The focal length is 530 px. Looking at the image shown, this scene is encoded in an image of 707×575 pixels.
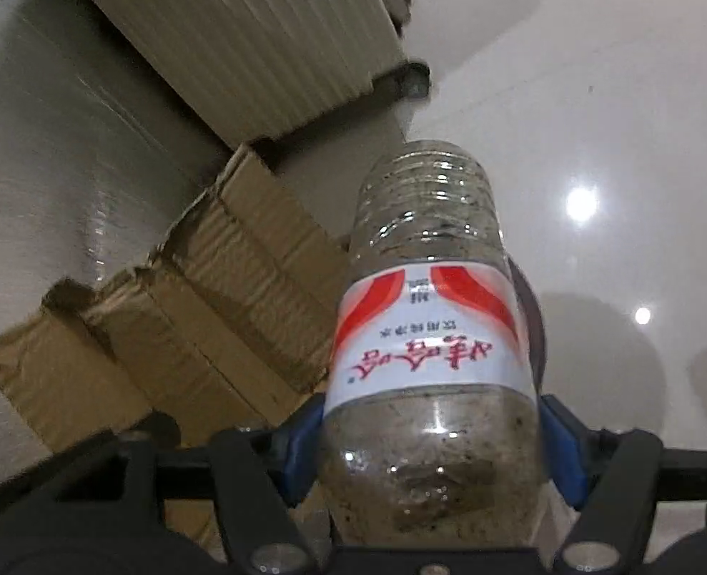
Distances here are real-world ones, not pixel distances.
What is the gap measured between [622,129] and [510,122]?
174 mm

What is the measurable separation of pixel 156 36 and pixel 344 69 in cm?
29.8

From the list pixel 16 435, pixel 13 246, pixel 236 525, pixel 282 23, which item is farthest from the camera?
pixel 282 23

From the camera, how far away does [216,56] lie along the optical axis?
707mm

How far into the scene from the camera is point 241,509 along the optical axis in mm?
71

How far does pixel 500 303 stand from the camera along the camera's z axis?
0.420ft

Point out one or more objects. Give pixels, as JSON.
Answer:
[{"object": "dirty clear plastic bottle", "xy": [427, 321]}]

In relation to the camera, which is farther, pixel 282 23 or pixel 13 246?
pixel 282 23

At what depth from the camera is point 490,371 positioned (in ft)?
0.367

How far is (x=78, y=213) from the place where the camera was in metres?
0.453

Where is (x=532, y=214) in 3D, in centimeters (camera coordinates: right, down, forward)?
(24.2, -10.0, 69.4)

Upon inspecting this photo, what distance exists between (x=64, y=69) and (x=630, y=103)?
77.1cm

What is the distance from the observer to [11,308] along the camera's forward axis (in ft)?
1.092

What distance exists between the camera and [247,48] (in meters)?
0.711

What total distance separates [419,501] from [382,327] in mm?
42

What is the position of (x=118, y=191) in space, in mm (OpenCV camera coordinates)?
(-257, -100, 530)

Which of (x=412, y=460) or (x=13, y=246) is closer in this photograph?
(x=412, y=460)

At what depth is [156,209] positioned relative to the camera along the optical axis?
0.592 meters
